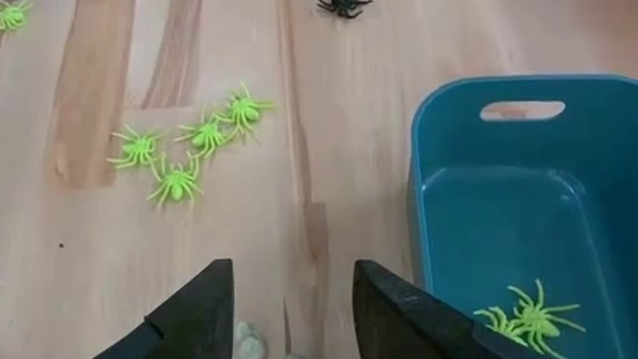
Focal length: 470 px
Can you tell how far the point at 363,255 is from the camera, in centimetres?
22.4
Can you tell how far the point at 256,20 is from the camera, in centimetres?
29.1
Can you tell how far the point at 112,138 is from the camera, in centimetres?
25.0
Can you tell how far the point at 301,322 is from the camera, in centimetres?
20.9
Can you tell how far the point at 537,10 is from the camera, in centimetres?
29.7
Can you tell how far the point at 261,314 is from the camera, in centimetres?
21.0
